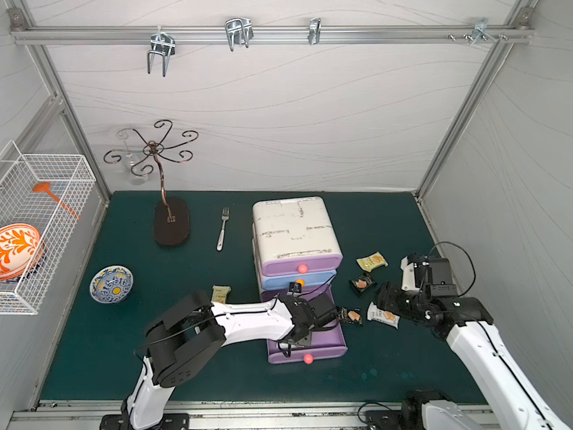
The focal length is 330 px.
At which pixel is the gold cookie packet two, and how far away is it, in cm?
(369, 263), 102.9 cm
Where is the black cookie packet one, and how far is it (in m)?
(358, 287), 0.980 m
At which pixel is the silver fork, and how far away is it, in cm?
(225, 215), 117.1 cm
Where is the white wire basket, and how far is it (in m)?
(23, 228), 0.647 m
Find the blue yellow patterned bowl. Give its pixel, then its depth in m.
(111, 284), 0.976 m
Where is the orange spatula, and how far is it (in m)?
(41, 187), 0.789 m
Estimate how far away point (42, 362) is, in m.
0.89
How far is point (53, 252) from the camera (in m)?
0.65
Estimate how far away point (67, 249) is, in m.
0.69
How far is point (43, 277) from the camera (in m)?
0.62
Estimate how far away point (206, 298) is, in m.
0.52
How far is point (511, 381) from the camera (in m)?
0.46
